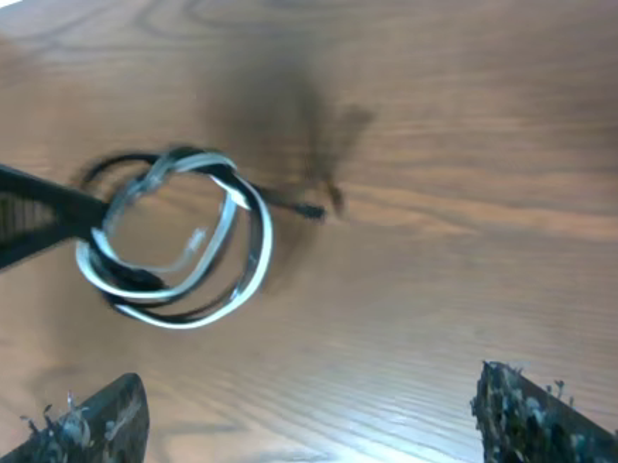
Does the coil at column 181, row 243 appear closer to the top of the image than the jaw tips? Yes.
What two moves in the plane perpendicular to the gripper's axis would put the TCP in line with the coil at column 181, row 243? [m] Left: 0.124 meters / down: 0.115 meters.
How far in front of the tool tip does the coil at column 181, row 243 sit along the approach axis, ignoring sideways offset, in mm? Around 356 millimeters.
